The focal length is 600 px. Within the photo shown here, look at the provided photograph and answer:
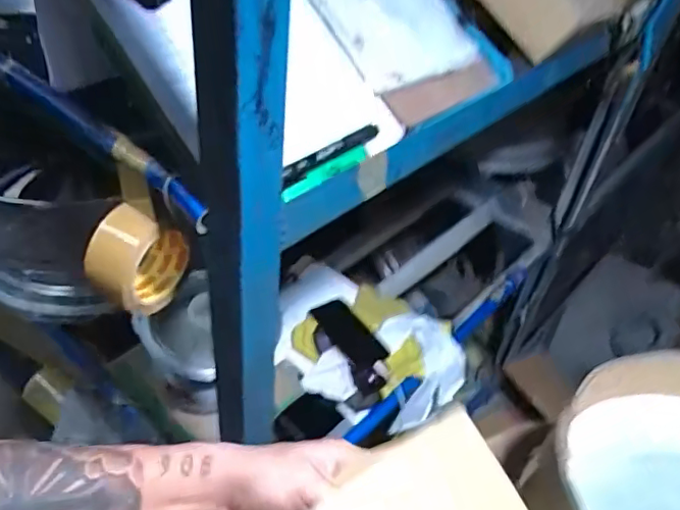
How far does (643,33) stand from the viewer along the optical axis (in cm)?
106.0

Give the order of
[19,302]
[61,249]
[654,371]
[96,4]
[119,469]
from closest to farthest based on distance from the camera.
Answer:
[119,469]
[96,4]
[654,371]
[61,249]
[19,302]

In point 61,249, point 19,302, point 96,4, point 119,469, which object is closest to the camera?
point 119,469

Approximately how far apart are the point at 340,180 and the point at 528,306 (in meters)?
1.300

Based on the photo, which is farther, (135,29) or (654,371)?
(654,371)

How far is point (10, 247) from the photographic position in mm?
1057

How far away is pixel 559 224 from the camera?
4.811ft

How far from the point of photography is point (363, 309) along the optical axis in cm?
120.0

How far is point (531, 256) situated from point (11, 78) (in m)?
1.147

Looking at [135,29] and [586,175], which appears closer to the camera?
[135,29]

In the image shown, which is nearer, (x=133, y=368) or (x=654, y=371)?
(x=654, y=371)

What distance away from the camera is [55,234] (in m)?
1.019

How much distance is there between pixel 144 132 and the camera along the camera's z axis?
21.05 inches

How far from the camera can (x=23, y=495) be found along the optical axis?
14.87 inches

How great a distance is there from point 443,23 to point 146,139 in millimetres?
494

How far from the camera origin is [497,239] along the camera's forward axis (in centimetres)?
174.0

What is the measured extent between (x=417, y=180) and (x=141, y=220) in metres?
1.005

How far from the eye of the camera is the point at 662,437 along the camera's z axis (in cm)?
68.9

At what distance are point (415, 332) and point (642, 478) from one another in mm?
514

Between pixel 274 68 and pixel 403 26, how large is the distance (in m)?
0.490

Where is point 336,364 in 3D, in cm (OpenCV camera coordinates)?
(-0.6, 19.5, 106.0)

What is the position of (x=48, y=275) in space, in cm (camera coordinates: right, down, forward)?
(-53.5, 3.8, 107.7)

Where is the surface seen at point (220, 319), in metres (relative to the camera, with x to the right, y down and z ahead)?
(-0.171, 0.093, 0.850)
